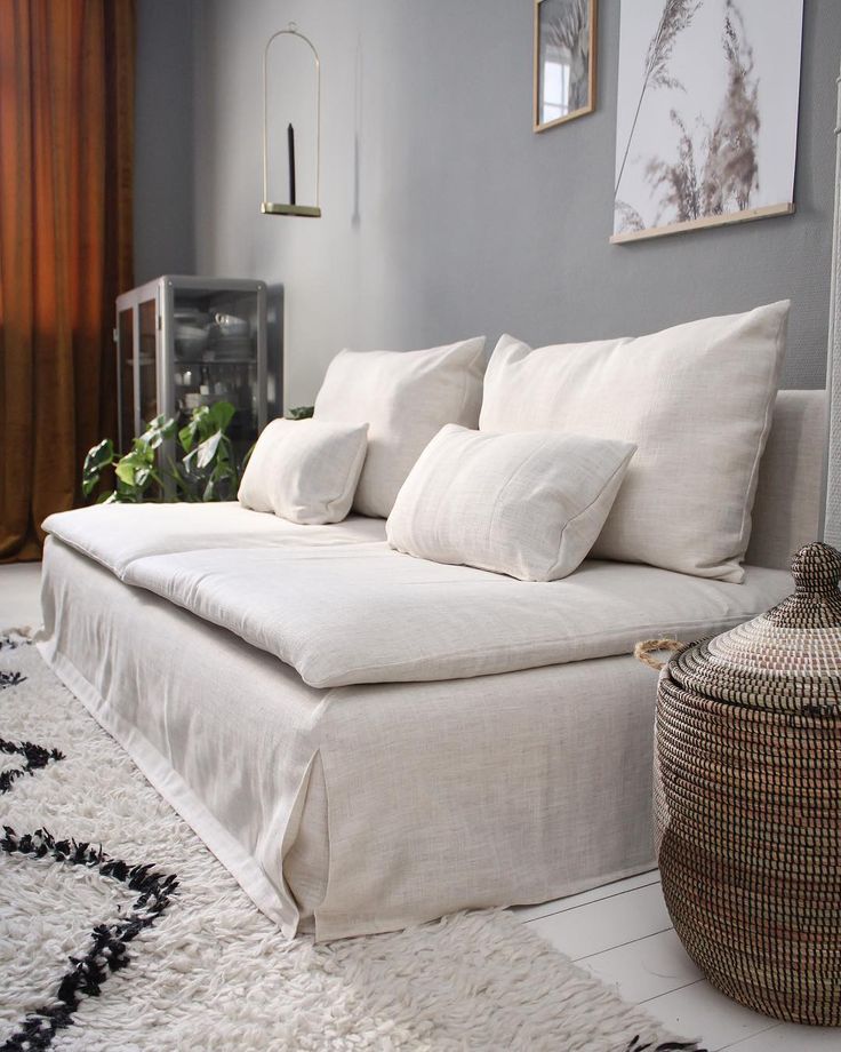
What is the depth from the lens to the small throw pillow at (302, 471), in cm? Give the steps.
Edge pixels: (243, 473), (361, 472)
Real span across the view ≈ 32.6 cm
Span in the image = √((361 - 243)² + (473 - 472)²) = 118 px
Focal length ≈ 1030 px
Distance = focal length · real span / span in the image = 1030 · 32.6 / 118 = 284.6 cm
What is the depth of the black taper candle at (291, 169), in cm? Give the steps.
Edge pixels: (290, 123), (292, 206)
Real span across the view ≈ 28.3 cm
Span in the image = √((292 - 290)² + (206 - 123)²) = 83 px
Distance = focal length · real span / span in the image = 1030 · 28.3 / 83 = 351.2 cm
